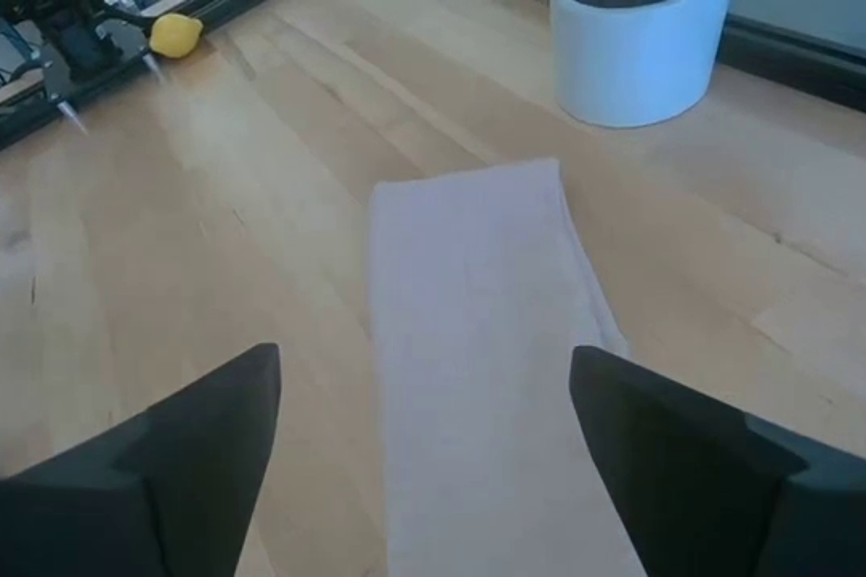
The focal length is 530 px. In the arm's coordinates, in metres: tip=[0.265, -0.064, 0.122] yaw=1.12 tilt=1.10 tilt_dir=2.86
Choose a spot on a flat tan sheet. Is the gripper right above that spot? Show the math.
Flat tan sheet: pixel (475, 321)
Where the gripper would land: (519, 541)
Offset right in the picture ≈ -0.005 m
Offset up in the picture ≈ 0.100 m
Picture right, in the arm's axes = (cos(yaw), sin(yaw)) = (cos(1.12), sin(1.12)) = (0.436, 0.900)
Picture up, in the arm's axes = (-sin(yaw), cos(yaw)) = (-0.900, 0.436)
Move = offset right × picture right + offset up × picture up = -0.005 × (0.436, 0.900) + 0.100 × (-0.900, 0.436) = (-0.092, 0.039) m
New position = tip + move = (0.265, -0.064) + (-0.092, 0.039) = (0.173, -0.025) m
Length of the move = √((-0.092)² + 0.039²) = 0.100 m
Lined up (within 0.02 m)? 0.100 ≥ 0.02, so no
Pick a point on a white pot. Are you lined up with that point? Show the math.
White pot: pixel (635, 56)
Where the gripper would land: (519, 541)
Offset right in the picture ≈ 0.106 m
Offset up in the picture ≈ 0.226 m
Picture right, in the arm's axes = (cos(yaw), sin(yaw)) = (cos(1.12), sin(1.12)) = (0.436, 0.900)
Picture up, in the arm's axes = (-sin(yaw), cos(yaw)) = (-0.900, 0.436)
Move = offset right × picture right + offset up × picture up = 0.106 × (0.436, 0.900) + 0.226 × (-0.900, 0.436) = (-0.157, 0.194) m
New position = tip + move = (0.265, -0.064) + (-0.157, 0.194) = (0.108, 0.130) m
Length of the move = √((-0.157)² + 0.194²) = 0.250 m
Lined up (within 0.02 m)? 0.250 ≥ 0.02, so no
